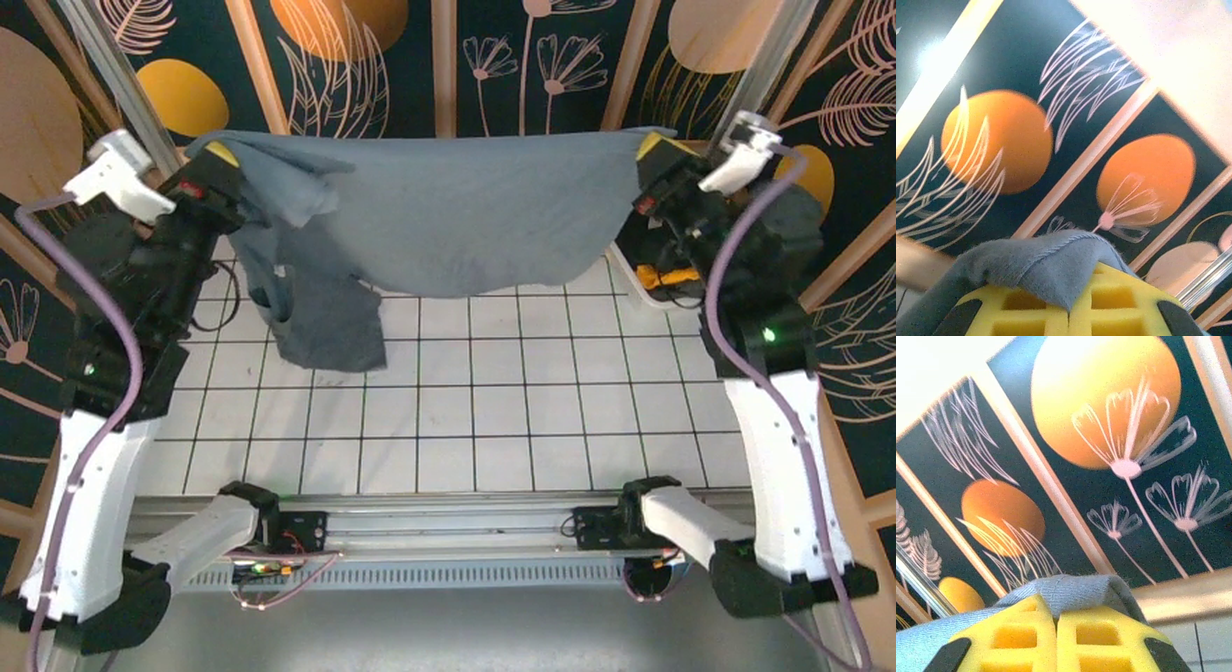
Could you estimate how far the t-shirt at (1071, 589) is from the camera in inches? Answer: 3.2
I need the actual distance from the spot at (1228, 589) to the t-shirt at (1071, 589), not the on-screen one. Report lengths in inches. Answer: 26.2
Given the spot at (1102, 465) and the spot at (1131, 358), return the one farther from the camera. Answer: spot at (1102, 465)
